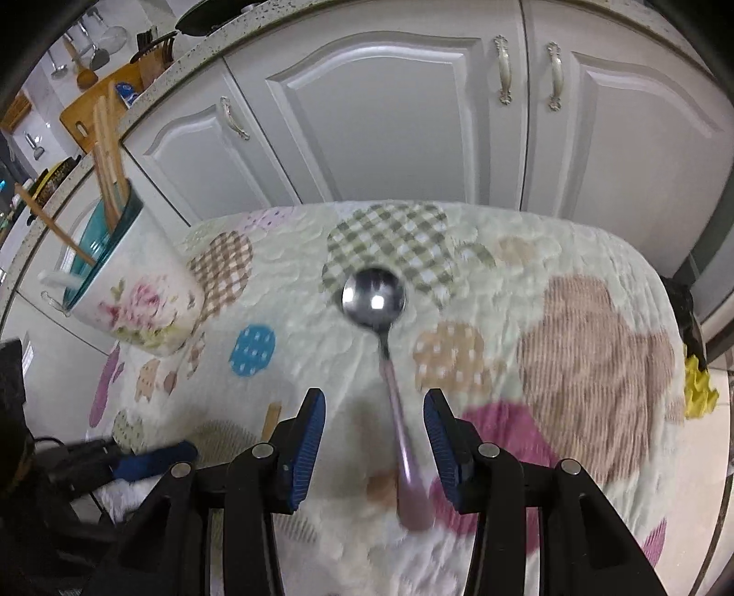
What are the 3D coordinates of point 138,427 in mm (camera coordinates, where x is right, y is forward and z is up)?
(-222, 190, -98)

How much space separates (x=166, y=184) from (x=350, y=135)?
0.566 metres

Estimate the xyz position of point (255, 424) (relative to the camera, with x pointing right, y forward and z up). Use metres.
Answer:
(-0.075, 0.166, -0.065)

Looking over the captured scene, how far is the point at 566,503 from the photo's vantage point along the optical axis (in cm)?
4.9

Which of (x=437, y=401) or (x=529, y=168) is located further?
(x=529, y=168)

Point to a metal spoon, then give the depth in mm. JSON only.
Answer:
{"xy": [373, 298], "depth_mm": 169}

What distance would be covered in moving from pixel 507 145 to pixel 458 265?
1.026ft

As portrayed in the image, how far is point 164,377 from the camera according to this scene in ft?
0.686

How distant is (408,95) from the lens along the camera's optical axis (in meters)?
0.301

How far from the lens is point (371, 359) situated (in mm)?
168

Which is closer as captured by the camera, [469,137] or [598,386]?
[598,386]

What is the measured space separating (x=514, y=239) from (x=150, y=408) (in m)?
0.339

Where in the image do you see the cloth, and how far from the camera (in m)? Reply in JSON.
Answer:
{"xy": [573, 348], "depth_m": 0.135}

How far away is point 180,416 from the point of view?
7.27 inches

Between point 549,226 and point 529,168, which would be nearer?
point 549,226

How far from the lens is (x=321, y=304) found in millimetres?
197

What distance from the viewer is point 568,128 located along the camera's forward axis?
25.4 cm

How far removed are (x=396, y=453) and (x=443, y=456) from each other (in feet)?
0.196

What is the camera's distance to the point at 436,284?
0.180 m
